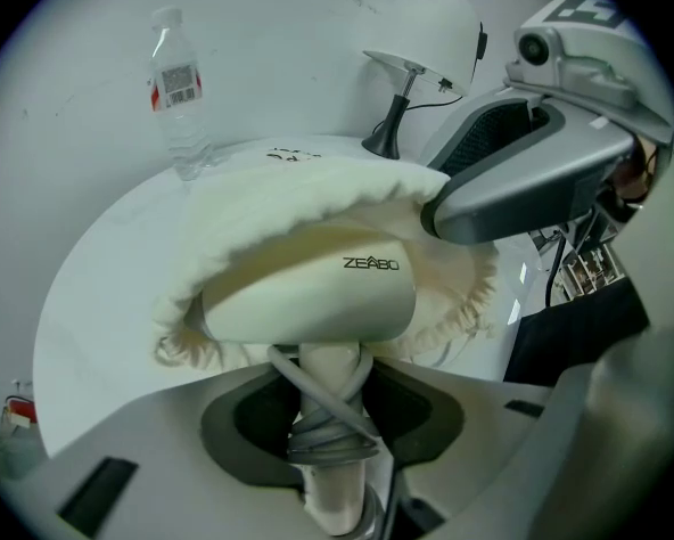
Operator: Locate the cream plastic hair dryer with one point.
Robot: (307, 299)
